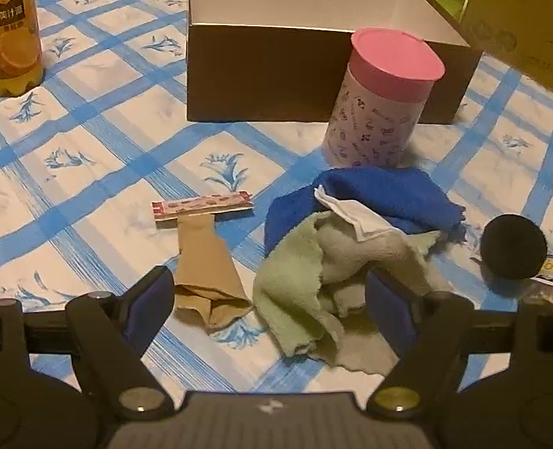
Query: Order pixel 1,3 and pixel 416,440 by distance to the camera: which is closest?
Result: pixel 416,440
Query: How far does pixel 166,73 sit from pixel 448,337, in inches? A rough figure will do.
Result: around 20 inches
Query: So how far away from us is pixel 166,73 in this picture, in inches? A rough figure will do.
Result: around 20 inches
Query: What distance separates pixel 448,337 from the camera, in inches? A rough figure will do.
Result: around 3 inches
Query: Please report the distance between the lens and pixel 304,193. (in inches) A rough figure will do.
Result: around 14 inches
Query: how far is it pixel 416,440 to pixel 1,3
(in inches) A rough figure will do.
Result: around 21 inches
